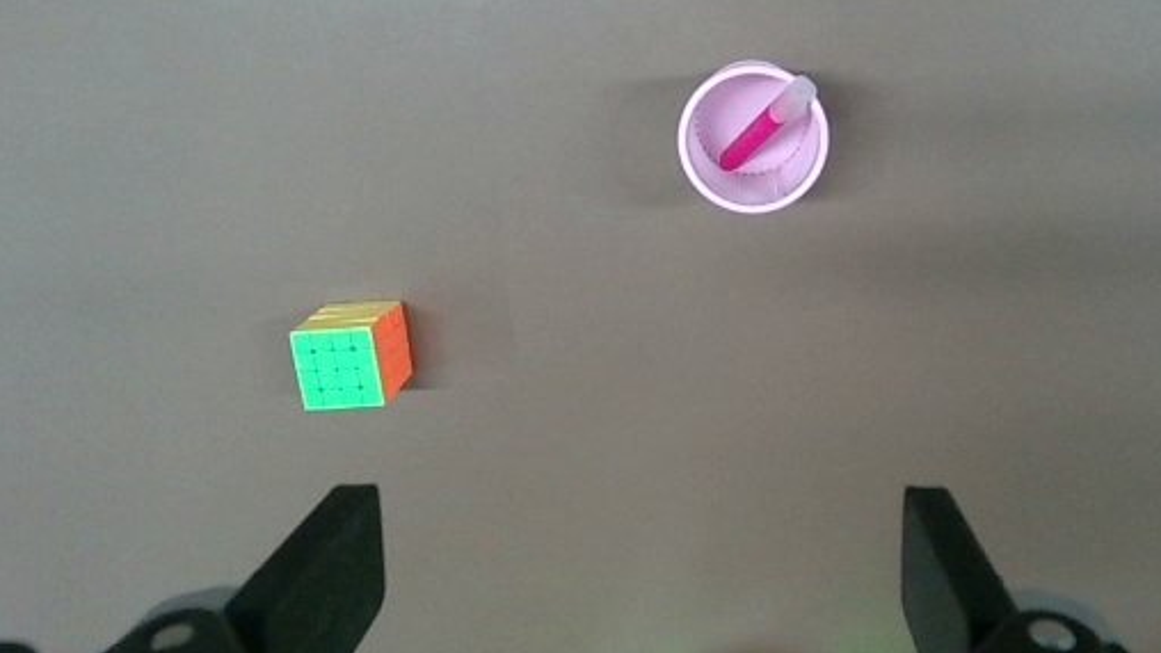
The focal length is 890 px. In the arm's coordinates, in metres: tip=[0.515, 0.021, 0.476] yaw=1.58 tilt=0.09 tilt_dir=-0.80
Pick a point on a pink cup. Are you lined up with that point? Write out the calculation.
Pink cup: at (750, 183)
Going straight down, the gripper lands at: (729, 191)
Error right in the picture: about 0.015 m
Error up in the picture: about 0.009 m
Picture right, in the arm's axes = (cos(yaw), sin(yaw)) = (cos(1.58), sin(1.58)) = (-0.009, 1.000)
Picture up, in the arm's axes = (-sin(yaw), cos(yaw)) = (-1.000, -0.009)
Move = error right * picture right + error up * picture up = 0.015 * (-0.009, 1.000) + 0.009 * (-1.000, -0.009) = (-0.009, 0.015) m
Goal = tip + move = (0.515, 0.021) + (-0.009, 0.015) = (0.506, 0.036) m
Length of the move = sqrt((-0.009)^2 + 0.015^2) = 0.017 m
Lined up (within 0.02 m)? 0.017 < 0.02, so yes
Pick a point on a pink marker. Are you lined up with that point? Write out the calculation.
Pink marker: at (791, 103)
Going straight down, the gripper lands at: (729, 191)
Error right in the picture: about 0.041 m
Error up in the picture: about 0.066 m
Picture right, in the arm's axes = (cos(yaw), sin(yaw)) = (cos(1.58), sin(1.58)) = (-0.009, 1.000)
Picture up, in the arm's axes = (-sin(yaw), cos(yaw)) = (-1.000, -0.009)
Move = error right * picture right + error up * picture up = 0.041 * (-0.009, 1.000) + 0.066 * (-1.000, -0.009) = (-0.066, 0.040) m
Goal = tip + move = (0.515, 0.021) + (-0.066, 0.040) = (0.449, 0.061) m
Length of the move = sqrt((-0.066)^2 + 0.040^2) = 0.077 m
Lined up (within 0.02 m)? 0.077 >= 0.02, so no
